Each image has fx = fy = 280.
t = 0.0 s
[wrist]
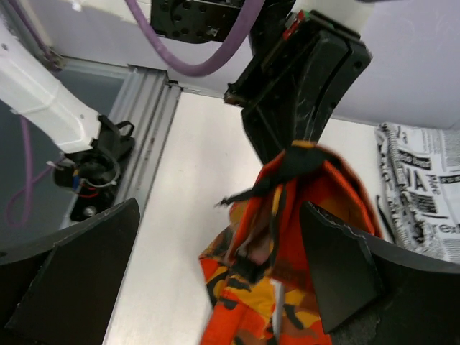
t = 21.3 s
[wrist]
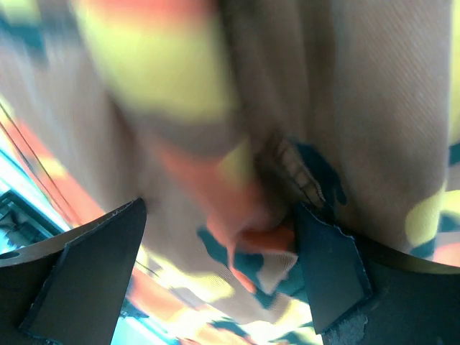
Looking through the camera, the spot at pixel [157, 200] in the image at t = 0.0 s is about 549mm away.
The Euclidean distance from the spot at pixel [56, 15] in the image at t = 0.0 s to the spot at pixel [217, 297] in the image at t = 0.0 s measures 662mm.
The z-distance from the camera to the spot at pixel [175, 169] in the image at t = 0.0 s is 585mm.
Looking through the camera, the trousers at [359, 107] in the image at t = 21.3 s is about 84mm away.
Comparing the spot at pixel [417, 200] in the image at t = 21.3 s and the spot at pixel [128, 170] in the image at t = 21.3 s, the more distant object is the spot at pixel [128, 170] in the image at t = 21.3 s.
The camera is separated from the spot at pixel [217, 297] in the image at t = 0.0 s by 466mm.
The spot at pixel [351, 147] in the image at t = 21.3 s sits 92mm from the camera.
